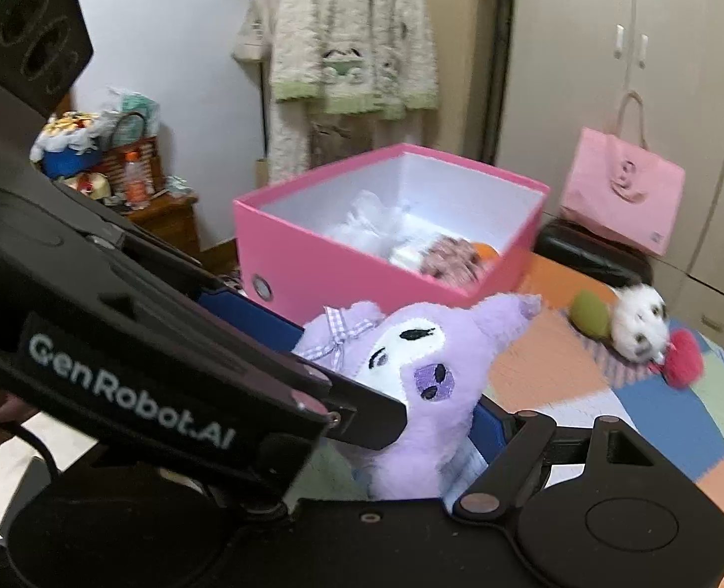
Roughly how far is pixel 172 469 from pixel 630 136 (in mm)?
1160

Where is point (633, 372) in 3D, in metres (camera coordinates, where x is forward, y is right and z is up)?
(0.298, 0.277, -0.076)

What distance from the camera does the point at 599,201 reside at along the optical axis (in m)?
0.805

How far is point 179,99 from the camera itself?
1.157 metres

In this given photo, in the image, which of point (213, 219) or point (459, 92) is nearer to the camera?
point (459, 92)

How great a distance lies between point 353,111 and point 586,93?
2.207ft

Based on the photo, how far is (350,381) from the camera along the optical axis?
0.097m

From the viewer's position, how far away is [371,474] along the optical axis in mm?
119

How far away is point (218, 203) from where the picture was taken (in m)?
1.507

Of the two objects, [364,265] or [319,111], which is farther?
[319,111]

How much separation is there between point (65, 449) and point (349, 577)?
2.040 ft

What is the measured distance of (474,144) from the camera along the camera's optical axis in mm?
1255

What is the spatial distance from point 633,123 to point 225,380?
3.767 ft

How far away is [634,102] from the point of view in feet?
2.342

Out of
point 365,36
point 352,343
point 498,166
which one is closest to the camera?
point 352,343

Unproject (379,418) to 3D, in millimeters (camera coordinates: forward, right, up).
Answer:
(108, 5, -38)

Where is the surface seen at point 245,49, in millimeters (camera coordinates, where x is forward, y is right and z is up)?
(1177, -458, 964)

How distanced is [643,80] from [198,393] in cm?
116.8

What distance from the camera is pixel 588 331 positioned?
337 millimetres

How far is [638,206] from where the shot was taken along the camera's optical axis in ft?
2.443

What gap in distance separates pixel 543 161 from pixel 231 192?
1.251m

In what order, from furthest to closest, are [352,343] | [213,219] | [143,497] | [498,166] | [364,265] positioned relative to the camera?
[213,219], [498,166], [364,265], [352,343], [143,497]
